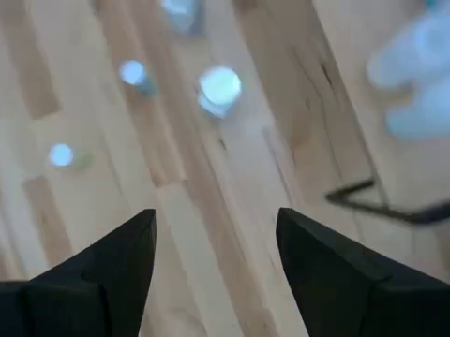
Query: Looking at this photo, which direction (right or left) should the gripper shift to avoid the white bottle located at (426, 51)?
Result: left
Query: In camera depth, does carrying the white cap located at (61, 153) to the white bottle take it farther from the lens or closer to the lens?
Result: closer
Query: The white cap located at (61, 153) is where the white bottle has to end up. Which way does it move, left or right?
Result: left
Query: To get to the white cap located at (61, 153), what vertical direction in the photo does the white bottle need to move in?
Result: down
